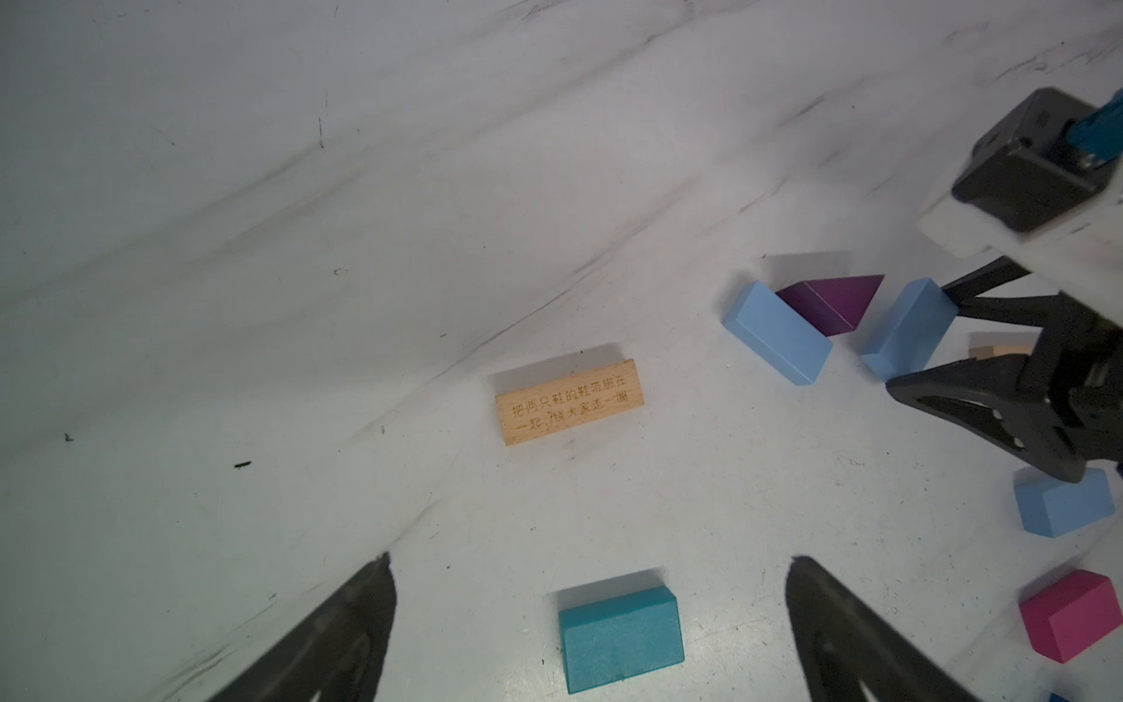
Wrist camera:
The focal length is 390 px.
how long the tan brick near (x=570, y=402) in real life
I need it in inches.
around 2.9 inches
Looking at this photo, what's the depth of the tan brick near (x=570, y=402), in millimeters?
I'd estimate 200 millimeters.
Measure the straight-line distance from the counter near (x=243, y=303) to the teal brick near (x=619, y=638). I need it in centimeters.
23.6 centimeters or so.
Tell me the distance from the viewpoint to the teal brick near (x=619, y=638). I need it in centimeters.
Looks like 19.2 centimeters.
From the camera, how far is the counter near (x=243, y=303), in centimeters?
About 18.7 centimeters from the camera.
